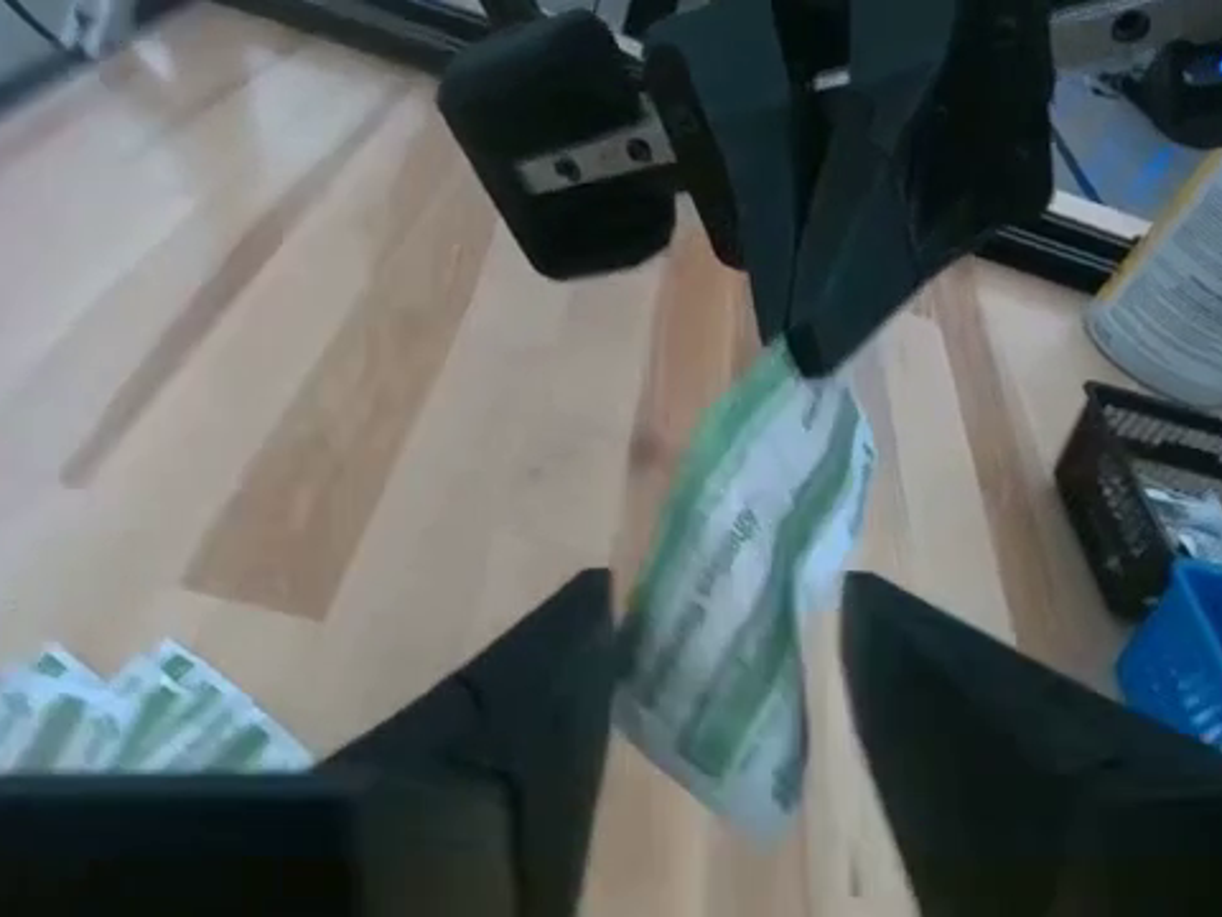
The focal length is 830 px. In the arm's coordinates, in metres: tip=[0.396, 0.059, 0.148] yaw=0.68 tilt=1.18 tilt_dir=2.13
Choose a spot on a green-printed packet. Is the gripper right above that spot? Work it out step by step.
Green-printed packet: pixel (749, 584)
Going straight down, the gripper lands at: (730, 601)
Error right in the image ≈ 0.001 m
Error up in the image ≈ 0.000 m
Image right, in the arm's axes = (cos(yaw), sin(yaw)) = (cos(0.68), sin(0.68)) = (0.778, 0.629)
Image up, in the arm's axes = (-sin(yaw), cos(yaw)) = (-0.629, 0.778)
Move = error right * image right + error up * image up = 0.001 * (0.778, 0.629) + 0.000 * (-0.629, 0.778) = (0.001, 0.001) m
Goal = tip + move = (0.396, 0.059) + (0.001, 0.001) = (0.397, 0.060) m
Distance to move = sqrt(0.001^2 + 0.001^2) = 0.001 m
Lined up (within 0.02 m)? 0.001 < 0.02, so yes
